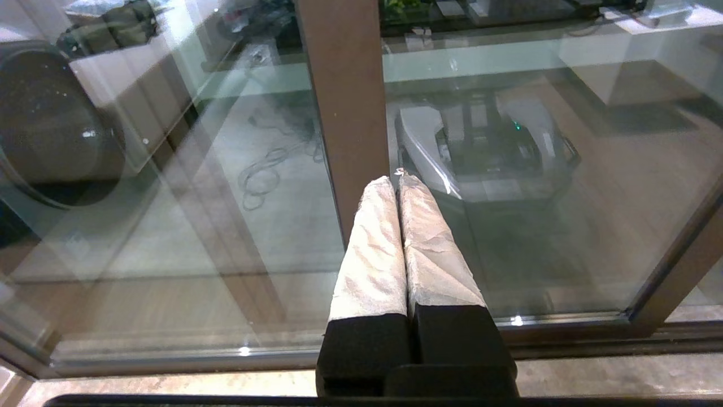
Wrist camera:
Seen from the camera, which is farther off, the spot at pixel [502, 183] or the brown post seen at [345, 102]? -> The spot at pixel [502, 183].
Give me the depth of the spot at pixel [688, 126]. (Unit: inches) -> 21.3 in.
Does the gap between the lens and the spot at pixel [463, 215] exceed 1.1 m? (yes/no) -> No.
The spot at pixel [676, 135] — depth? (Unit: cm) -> 55.3 cm.
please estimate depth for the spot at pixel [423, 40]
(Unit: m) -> 0.442 m.
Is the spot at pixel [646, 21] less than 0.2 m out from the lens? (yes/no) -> No.
